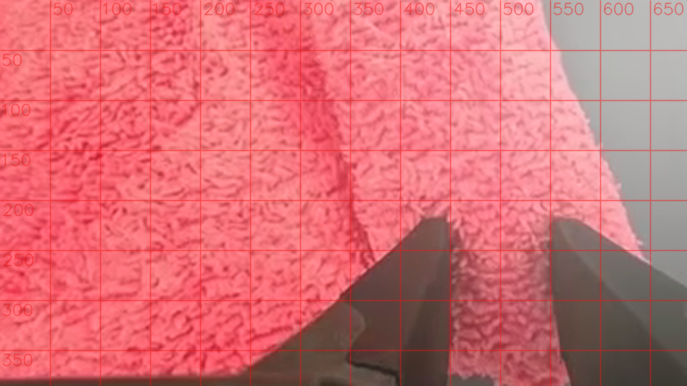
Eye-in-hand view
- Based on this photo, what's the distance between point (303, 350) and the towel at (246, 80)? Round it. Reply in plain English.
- About 3 inches, straight-line.
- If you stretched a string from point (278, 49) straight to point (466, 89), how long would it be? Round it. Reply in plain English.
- Just about 2 inches.
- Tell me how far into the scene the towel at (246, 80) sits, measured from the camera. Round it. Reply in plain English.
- The towel at (246, 80) sits about 5 inches away.
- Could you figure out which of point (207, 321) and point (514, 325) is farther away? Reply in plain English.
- Point (207, 321) sits farther back.
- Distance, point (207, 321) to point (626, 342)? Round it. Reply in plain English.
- Roughly 3 inches.
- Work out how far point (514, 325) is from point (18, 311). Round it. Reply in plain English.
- About 4 inches.
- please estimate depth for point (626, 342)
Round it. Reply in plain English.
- Point (626, 342) sits about 3 inches away.
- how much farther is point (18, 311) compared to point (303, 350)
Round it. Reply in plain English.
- Point (18, 311) sits 3 inches further back.
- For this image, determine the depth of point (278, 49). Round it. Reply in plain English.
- It's roughly 5 inches from the lens.
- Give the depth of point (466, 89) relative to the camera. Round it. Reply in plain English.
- The camera is 4 inches from point (466, 89).
